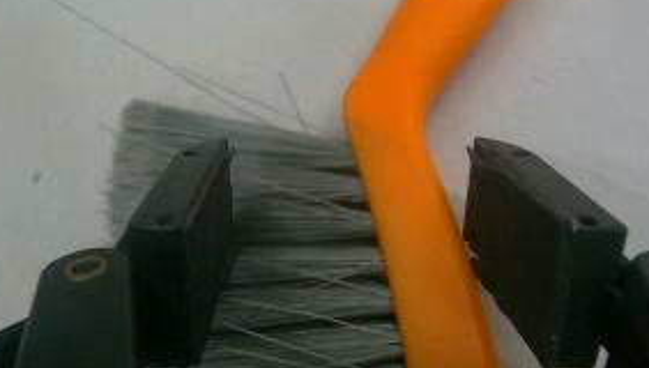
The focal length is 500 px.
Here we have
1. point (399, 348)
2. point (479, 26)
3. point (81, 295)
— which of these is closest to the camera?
point (81, 295)

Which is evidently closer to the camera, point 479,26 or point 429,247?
point 429,247

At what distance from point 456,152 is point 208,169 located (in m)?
0.066

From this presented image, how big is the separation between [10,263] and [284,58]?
3.65 inches

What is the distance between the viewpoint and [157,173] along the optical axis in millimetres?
129

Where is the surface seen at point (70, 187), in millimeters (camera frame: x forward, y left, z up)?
(137, 71, -1)

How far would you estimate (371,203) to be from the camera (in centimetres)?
9.9

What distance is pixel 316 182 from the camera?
0.351 feet

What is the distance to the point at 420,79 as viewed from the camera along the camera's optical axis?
11.3 cm

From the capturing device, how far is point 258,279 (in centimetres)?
10.0

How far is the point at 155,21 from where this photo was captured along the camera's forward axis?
15.3cm

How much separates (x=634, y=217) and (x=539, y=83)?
3.9 cm

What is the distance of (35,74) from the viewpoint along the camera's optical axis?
152 millimetres

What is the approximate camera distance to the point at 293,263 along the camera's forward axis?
10.0 centimetres

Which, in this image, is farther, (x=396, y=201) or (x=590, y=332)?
(x=396, y=201)

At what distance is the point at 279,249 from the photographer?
0.101m

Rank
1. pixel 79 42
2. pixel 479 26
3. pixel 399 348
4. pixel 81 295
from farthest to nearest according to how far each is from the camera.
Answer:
pixel 79 42 > pixel 479 26 > pixel 399 348 > pixel 81 295

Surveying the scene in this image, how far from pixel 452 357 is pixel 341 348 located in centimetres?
2.0

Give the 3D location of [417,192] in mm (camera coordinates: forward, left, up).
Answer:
(97, -18, -1)

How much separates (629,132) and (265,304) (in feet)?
0.308

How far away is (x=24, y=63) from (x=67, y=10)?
0.90 inches

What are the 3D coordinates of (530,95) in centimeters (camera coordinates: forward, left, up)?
(12.8, -5.2, 2.3)

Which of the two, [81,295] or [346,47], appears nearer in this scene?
[81,295]
